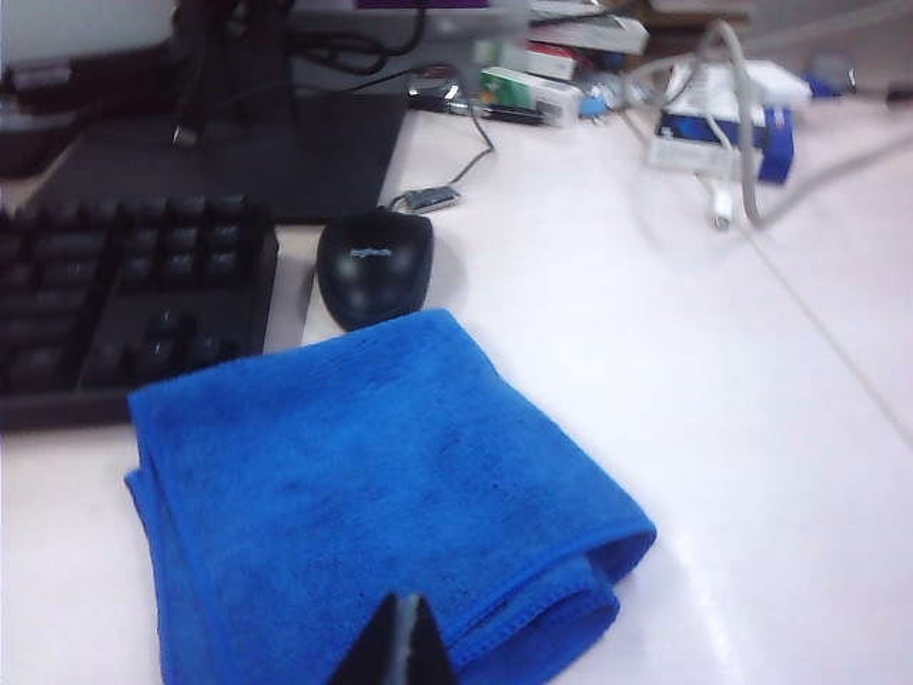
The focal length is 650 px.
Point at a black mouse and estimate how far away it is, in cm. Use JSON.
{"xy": [373, 264], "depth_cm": 31.6}
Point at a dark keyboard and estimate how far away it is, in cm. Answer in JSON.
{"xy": [130, 300], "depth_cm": 29.7}
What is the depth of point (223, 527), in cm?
22.0
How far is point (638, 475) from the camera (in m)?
0.26
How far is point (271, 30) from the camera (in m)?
0.48
